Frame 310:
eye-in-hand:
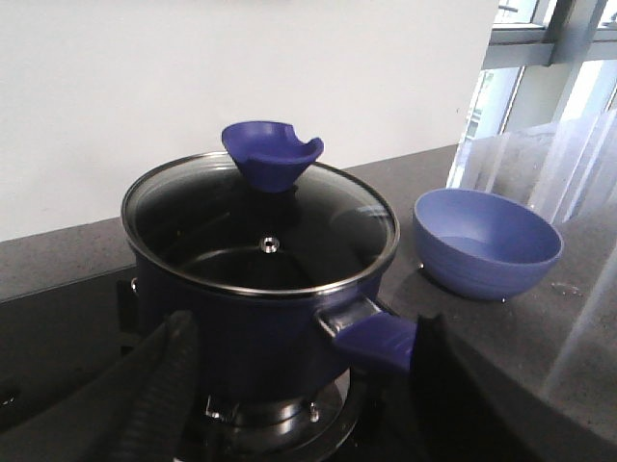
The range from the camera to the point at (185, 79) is 501 mm.
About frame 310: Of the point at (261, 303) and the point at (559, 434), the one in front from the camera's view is the point at (559, 434).
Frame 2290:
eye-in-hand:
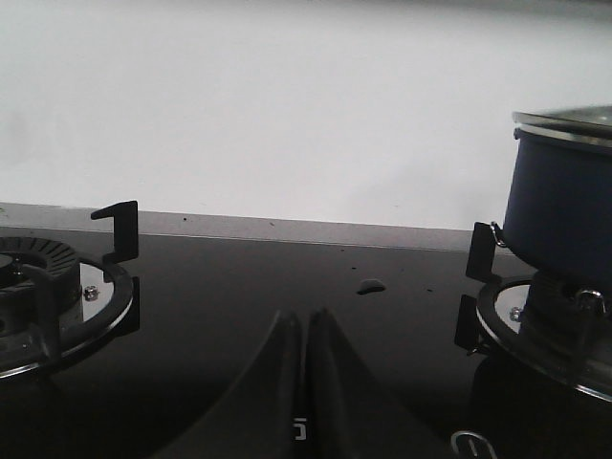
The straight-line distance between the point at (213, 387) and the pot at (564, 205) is 230 mm.
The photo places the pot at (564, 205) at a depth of 282 mm.
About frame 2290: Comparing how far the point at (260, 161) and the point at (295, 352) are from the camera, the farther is the point at (260, 161).
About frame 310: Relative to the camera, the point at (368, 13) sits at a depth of 599 mm.
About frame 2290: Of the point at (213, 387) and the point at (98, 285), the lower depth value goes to the point at (213, 387).
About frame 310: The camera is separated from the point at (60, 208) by 492 mm.
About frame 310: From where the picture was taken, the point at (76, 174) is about 484 mm away.
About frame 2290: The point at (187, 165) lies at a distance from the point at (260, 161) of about 86 mm.
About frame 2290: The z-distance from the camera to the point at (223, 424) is 67 mm.
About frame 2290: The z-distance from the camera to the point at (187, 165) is 559 mm.
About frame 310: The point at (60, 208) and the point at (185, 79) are 185 mm apart.
